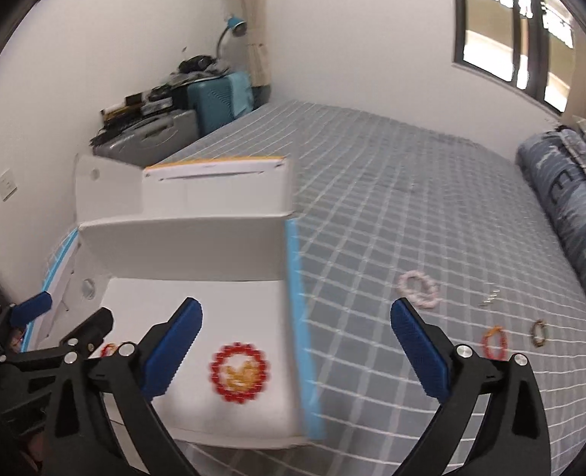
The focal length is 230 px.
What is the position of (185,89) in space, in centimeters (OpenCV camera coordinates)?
(-49.3, -67.1, 82.4)

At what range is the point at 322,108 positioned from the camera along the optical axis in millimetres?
1050

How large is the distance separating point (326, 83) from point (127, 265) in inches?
46.84

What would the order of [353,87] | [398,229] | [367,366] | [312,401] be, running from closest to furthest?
[312,401] → [367,366] → [398,229] → [353,87]

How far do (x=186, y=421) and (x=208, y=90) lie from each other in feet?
3.657

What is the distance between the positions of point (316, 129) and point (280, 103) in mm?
406

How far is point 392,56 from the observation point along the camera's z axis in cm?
78.5

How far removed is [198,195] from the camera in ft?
1.558

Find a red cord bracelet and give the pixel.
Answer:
(494, 342)

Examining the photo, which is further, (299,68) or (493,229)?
(299,68)

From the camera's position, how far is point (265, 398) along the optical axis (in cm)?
21.8

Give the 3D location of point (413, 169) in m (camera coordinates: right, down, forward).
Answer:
(0.403, -0.230, 0.692)

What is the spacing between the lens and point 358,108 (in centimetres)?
103.6

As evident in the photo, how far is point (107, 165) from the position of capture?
32.2 centimetres

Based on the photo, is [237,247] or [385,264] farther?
[385,264]

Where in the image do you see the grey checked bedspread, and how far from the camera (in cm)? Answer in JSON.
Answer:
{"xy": [406, 201], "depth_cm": 54.5}

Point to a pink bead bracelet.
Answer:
(418,288)

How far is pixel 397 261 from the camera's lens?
1.259ft

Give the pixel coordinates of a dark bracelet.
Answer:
(539, 332)

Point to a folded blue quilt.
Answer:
(559, 201)

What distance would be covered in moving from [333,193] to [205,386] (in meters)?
0.482

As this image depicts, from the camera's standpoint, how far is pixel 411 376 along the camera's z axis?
228 millimetres
